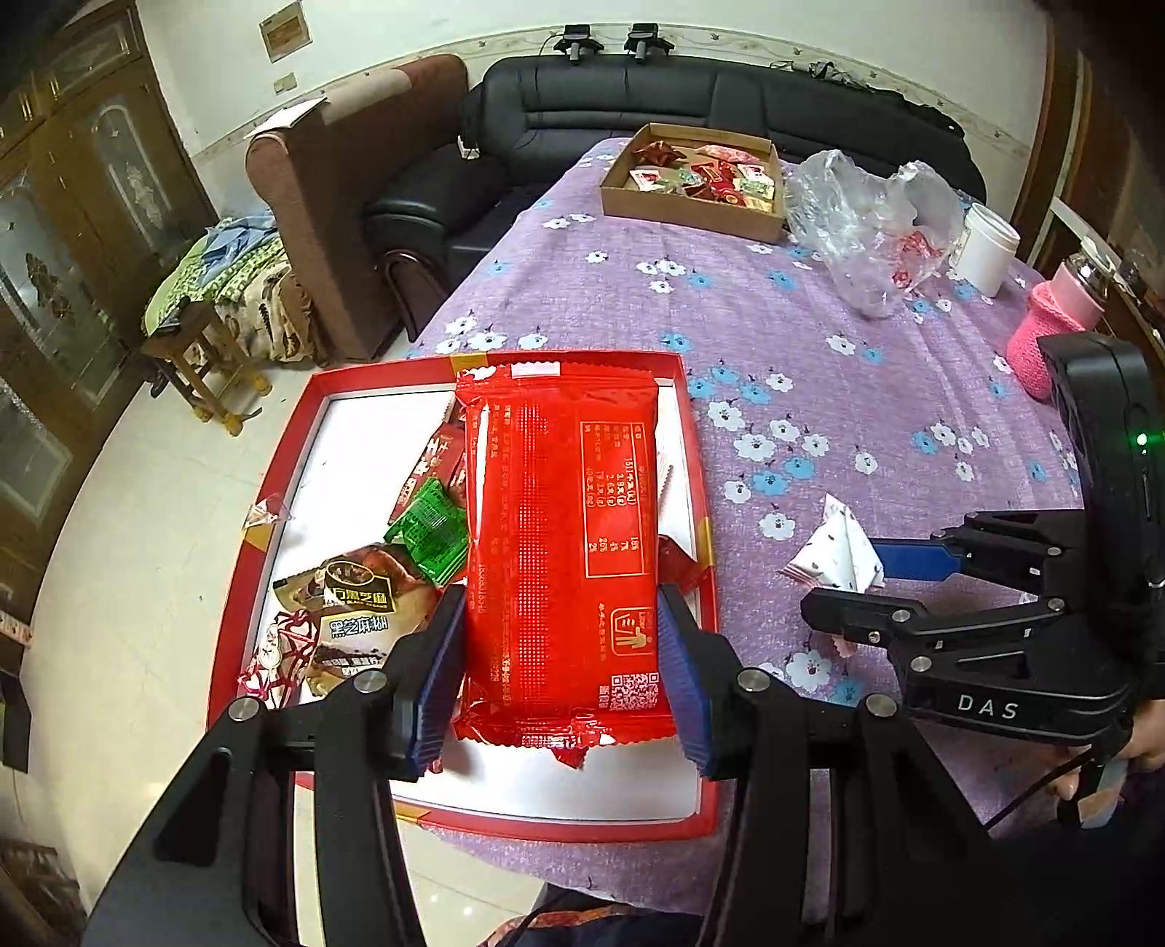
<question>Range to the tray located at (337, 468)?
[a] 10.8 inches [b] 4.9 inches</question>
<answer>a</answer>
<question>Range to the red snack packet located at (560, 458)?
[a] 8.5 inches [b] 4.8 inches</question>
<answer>b</answer>
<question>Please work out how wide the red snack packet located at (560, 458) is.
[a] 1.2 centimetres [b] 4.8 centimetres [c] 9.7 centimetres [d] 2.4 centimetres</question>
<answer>b</answer>
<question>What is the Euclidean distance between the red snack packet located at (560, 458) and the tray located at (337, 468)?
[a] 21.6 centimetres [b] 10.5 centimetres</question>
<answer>a</answer>
